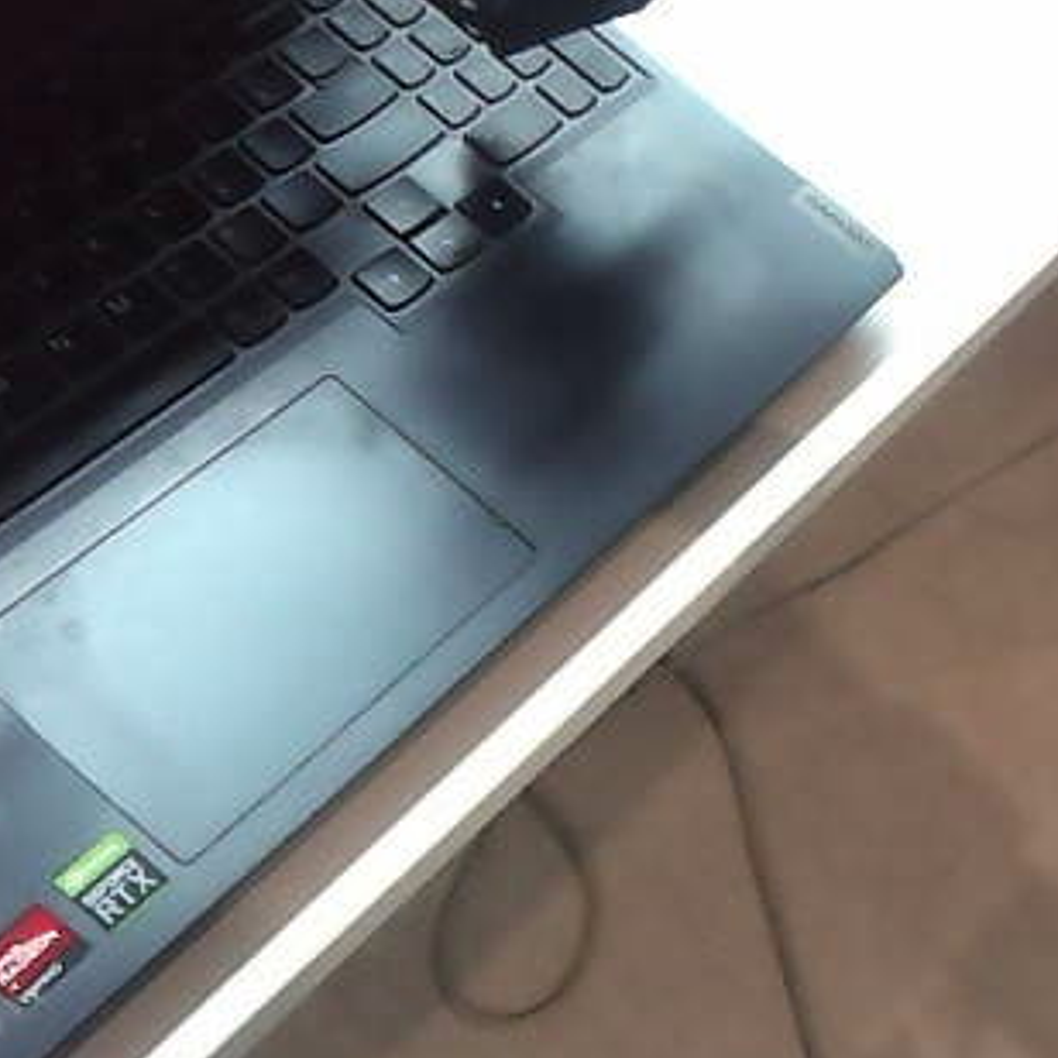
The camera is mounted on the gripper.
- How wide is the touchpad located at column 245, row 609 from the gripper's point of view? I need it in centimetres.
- Just about 7.4 centimetres.
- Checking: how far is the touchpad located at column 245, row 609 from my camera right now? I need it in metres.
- Estimated at 0.384 metres.
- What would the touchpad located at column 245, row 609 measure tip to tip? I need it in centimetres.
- Looks like 11.9 centimetres.
